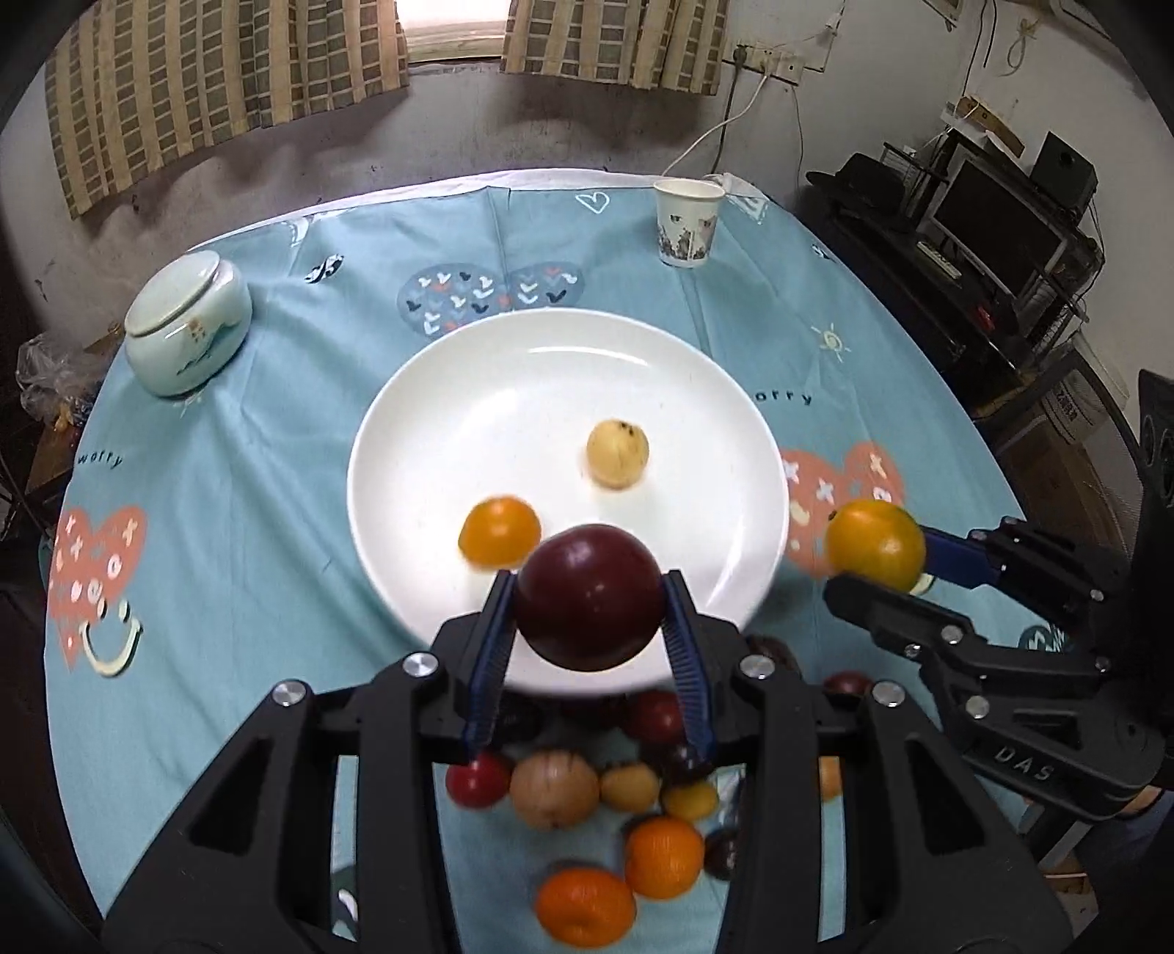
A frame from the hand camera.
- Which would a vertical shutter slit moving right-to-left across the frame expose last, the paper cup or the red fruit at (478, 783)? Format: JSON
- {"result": "the red fruit"}
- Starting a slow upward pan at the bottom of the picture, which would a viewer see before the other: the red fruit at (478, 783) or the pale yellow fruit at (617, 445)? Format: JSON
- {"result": "the red fruit"}
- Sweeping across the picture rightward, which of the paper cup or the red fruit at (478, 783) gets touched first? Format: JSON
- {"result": "the red fruit"}
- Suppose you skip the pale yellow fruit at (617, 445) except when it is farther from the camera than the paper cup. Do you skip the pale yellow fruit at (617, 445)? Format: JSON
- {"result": "yes"}
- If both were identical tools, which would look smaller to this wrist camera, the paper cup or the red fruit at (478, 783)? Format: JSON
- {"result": "the paper cup"}
